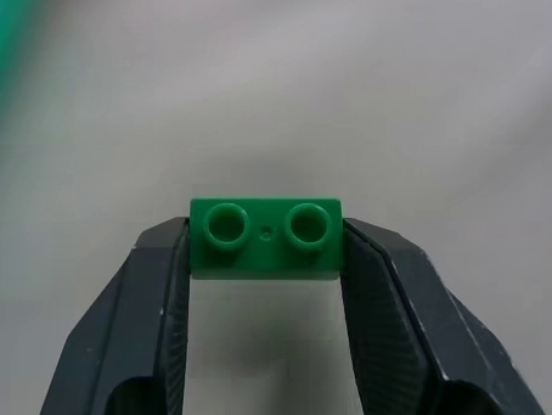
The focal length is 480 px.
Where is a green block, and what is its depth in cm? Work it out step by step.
Position in the image: (243, 239)
Opposite edges: (266, 198), (266, 279)
Span in the image = 279 - 198 = 81 px
Physical span ≈ 1.6 cm
Distance = focal length * physical span / span in the image = 480 * 1.6 / 81 = 9.5 cm
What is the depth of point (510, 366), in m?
0.061
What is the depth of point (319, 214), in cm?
9.5
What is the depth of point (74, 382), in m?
0.061
